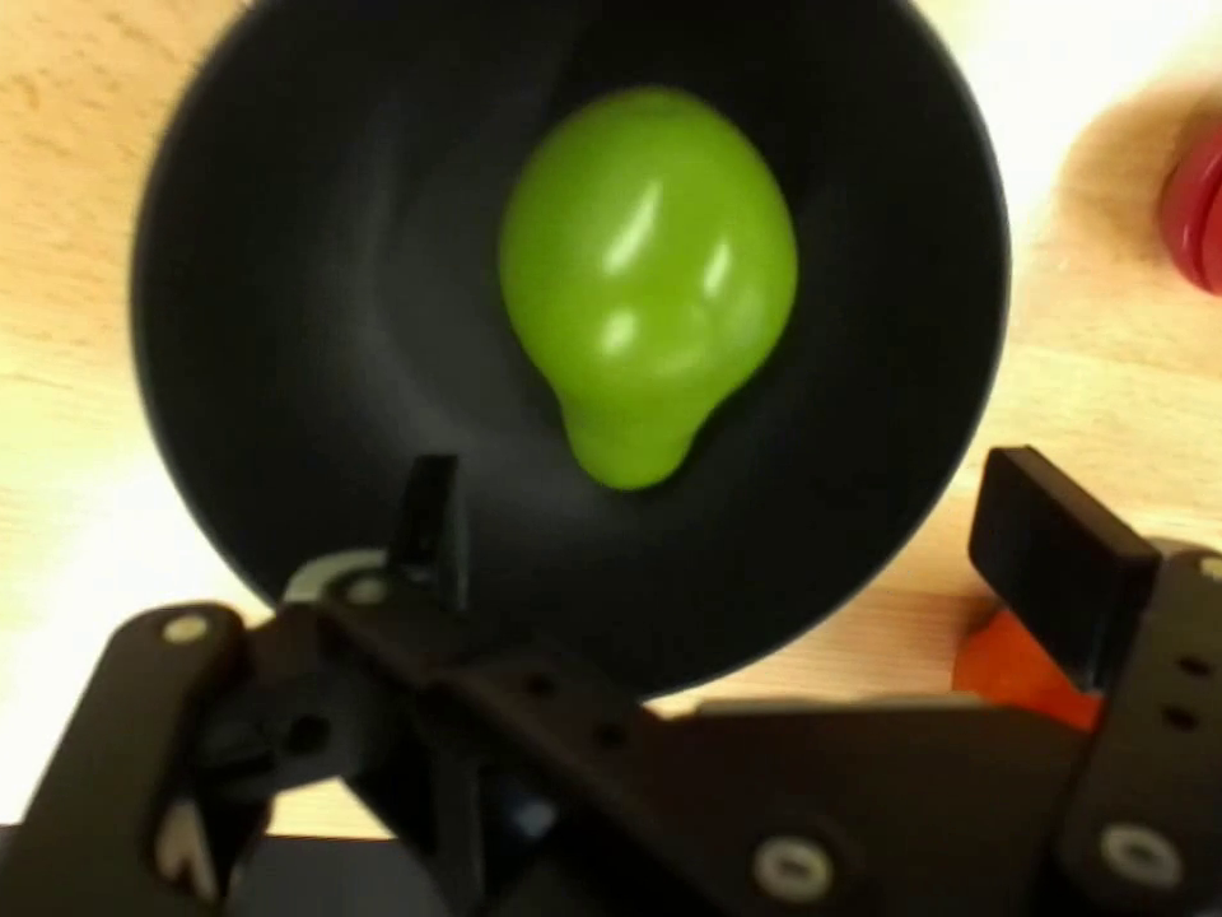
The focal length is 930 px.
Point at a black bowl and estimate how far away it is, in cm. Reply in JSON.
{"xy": [276, 317], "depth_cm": 20.9}
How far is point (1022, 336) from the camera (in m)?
0.26
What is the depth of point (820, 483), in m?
0.23
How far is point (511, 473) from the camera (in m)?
0.25
